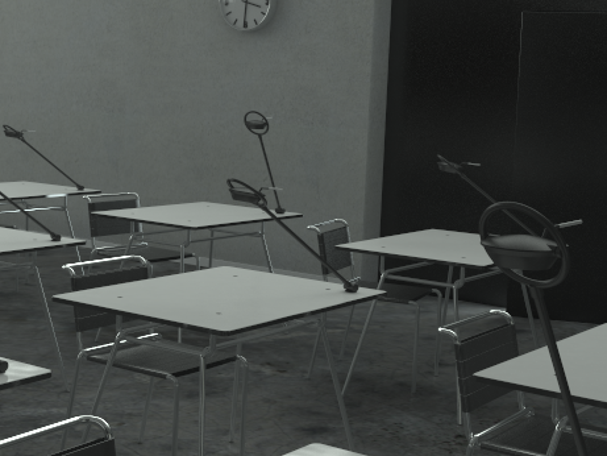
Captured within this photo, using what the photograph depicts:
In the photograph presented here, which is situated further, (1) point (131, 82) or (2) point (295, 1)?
(1) point (131, 82)

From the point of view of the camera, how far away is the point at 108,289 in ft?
12.5

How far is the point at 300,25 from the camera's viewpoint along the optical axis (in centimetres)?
775

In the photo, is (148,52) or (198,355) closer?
(198,355)

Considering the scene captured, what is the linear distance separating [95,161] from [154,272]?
4.28 feet

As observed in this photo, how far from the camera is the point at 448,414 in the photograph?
4968 mm

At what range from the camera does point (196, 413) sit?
4.80 metres

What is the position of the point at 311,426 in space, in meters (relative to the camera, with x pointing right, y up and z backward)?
(0.03, -0.78, -4.71)

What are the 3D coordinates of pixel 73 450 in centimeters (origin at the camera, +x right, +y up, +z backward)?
(-43, -41, -220)

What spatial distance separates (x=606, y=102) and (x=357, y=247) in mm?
2446

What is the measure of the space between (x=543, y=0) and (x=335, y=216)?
192 centimetres

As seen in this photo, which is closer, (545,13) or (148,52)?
(545,13)

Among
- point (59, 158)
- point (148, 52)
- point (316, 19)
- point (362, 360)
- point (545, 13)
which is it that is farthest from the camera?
point (59, 158)

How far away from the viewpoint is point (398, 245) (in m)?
5.14

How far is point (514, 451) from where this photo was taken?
10.4 ft

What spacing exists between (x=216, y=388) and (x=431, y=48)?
3.17 metres

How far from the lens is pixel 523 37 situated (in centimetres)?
686

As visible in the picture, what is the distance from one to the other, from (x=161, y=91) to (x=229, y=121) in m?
0.67

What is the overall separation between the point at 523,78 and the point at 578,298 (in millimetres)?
1324

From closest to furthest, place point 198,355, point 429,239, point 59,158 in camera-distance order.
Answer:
point 198,355 → point 429,239 → point 59,158

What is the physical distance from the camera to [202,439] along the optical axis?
3468mm

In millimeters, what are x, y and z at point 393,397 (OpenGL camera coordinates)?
(385, -728, -5185)

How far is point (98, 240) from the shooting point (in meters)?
8.96
